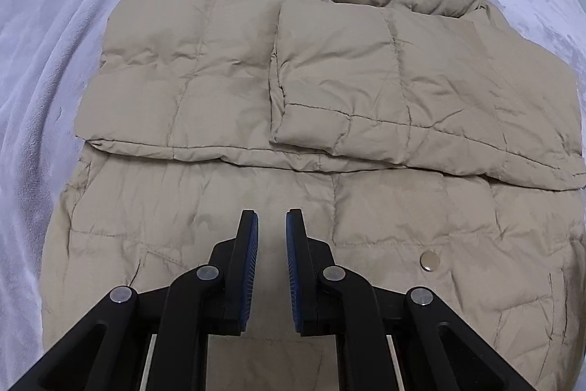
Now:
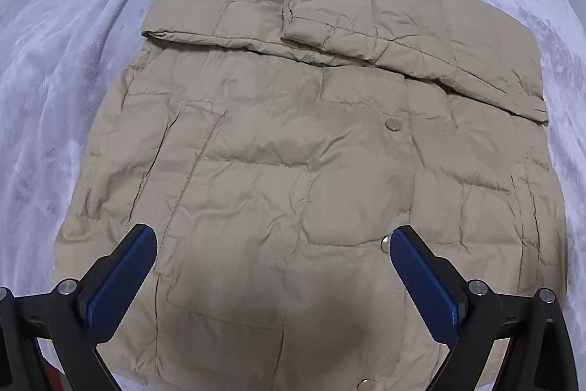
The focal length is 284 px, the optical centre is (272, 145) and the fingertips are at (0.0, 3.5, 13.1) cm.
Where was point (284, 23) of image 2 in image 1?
[273, 112]
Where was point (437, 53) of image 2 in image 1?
[485, 136]
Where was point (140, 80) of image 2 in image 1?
[83, 209]
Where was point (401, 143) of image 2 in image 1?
[438, 288]
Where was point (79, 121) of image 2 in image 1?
[30, 248]
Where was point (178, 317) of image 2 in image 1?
out of view
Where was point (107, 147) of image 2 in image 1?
[62, 303]
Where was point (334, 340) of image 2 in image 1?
out of view
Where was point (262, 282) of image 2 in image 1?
out of view
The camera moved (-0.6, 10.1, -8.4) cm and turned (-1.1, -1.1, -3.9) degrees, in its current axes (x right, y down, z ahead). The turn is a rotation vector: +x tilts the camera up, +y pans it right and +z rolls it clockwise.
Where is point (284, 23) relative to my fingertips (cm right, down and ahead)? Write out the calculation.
Match in image 1: (273, 112)
Lens distortion: too large to triangulate
Estimated depth ≈ 27.5 cm
Right of the camera ≈ 1.2 cm
Down from the camera ≈ -12.7 cm
Offset = (right, down, depth) − fingertips = (1.2, -12.7, 27.5) − (0.0, 3.5, 13.1) = (1.2, -16.2, 14.4) cm
Would closing now pinch that exact spot? no
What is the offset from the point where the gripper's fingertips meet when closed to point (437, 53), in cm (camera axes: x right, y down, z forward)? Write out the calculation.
Match in image 1: (485, 136)
Lens distortion: too large to triangulate
Estimated depth ≈ 26.1 cm
Right of the camera ≈ 18.0 cm
Down from the camera ≈ -10.0 cm
Offset = (right, down, depth) − fingertips = (18.0, -10.0, 26.1) − (0.0, 3.5, 13.1) = (18.0, -13.5, 13.0) cm
Would closing now pinch that exact spot? no
